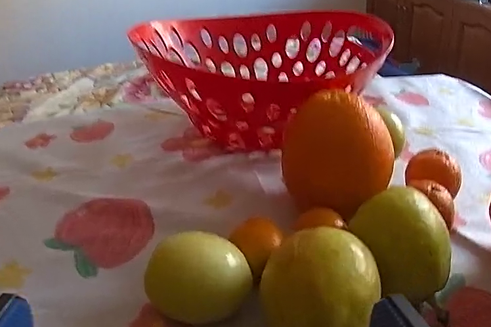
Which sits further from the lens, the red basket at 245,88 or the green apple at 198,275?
The red basket lies farther out.
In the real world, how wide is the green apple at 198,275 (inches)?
About 2.1 in.
